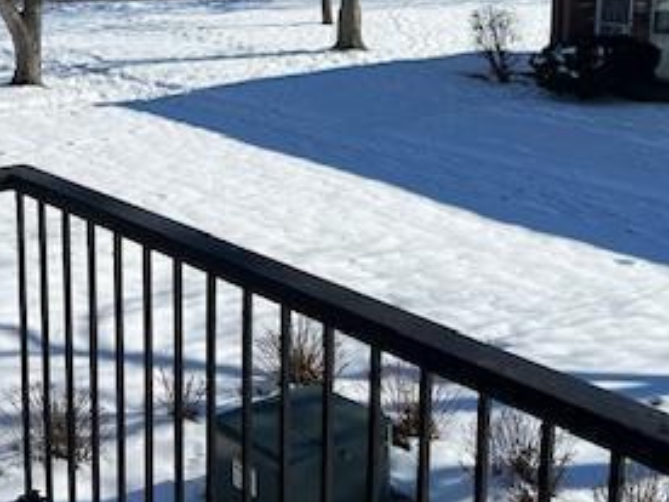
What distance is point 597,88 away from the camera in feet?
52.6

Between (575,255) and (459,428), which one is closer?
(459,428)

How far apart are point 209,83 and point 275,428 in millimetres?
12632

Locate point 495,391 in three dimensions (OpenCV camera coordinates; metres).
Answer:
(0.22, 0.19, 1.56)

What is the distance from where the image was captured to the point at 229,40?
2071cm

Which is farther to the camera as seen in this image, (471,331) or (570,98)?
(570,98)

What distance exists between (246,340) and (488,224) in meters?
7.16

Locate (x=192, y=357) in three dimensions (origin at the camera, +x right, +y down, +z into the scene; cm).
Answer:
(-72, 53, 563)

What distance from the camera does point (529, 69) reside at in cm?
1784

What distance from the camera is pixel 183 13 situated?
82.3ft

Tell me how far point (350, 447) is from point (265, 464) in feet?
1.01

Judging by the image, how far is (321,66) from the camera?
17.7m

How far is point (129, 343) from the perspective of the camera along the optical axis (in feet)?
19.0

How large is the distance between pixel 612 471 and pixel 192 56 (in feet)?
57.4

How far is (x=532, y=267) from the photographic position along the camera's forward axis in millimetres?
7990

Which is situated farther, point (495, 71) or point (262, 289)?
point (495, 71)

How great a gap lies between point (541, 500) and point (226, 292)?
512cm

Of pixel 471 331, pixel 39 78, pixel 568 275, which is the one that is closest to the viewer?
pixel 471 331

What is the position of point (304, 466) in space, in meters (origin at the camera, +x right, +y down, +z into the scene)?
(-0.10, 0.69, 3.64)

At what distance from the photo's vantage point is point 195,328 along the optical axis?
5.89 meters

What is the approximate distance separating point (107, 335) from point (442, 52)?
1491 centimetres

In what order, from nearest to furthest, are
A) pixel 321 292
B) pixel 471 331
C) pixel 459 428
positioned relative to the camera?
pixel 321 292 < pixel 459 428 < pixel 471 331

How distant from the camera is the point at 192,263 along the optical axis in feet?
6.86
